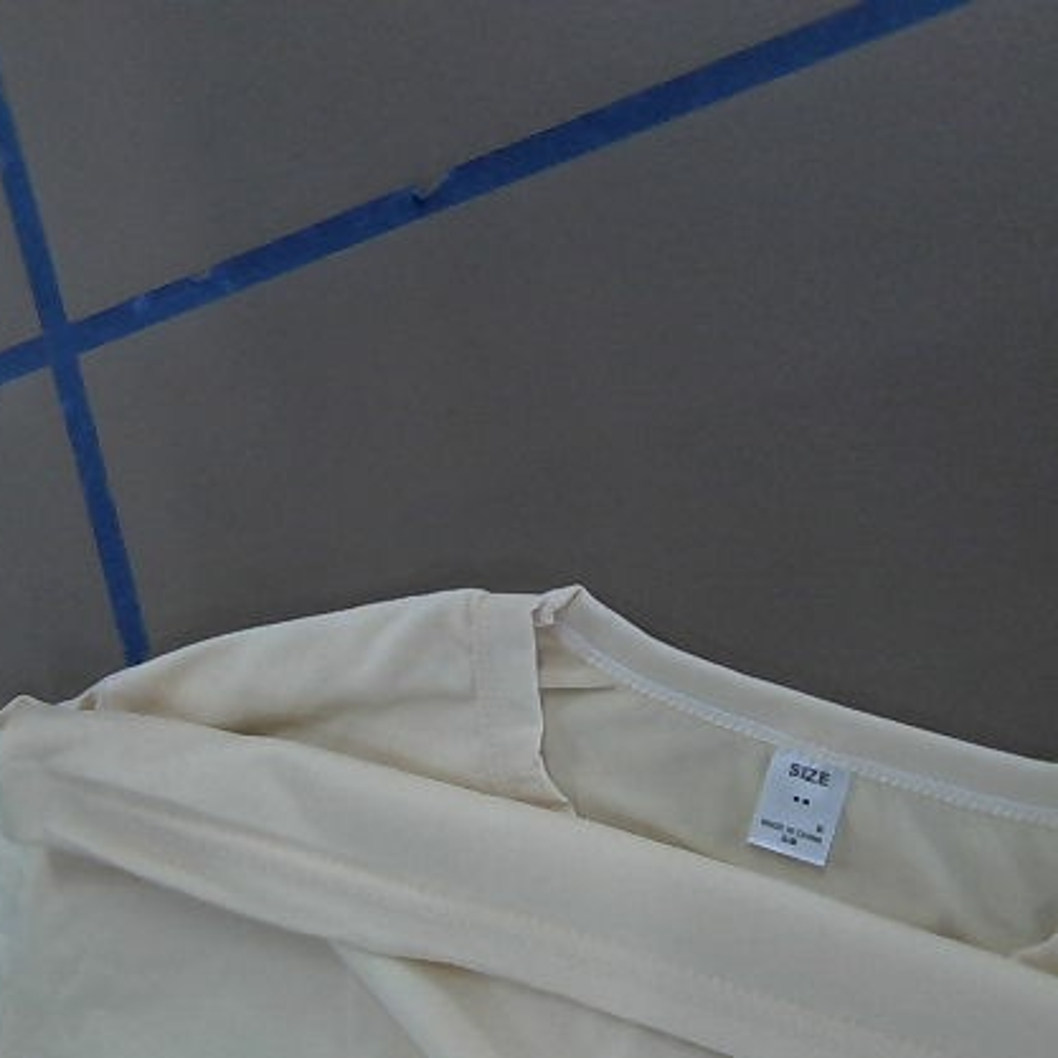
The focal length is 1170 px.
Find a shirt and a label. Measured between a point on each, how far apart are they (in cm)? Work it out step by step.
Shirt: at (460, 901), depth ≈ 32.4 cm
Label: at (803, 792), depth ≈ 30.5 cm
Difference across the image ≈ 9.6 cm
Depth difference = 32.4 - 30.5 = 1.9 cm
Distance = √(difference across the image² + depth difference²) = √(9.6² + 1.9²) = 9.8 cm
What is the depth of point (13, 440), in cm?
36.9
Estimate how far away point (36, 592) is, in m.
0.37
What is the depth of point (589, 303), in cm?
31.2
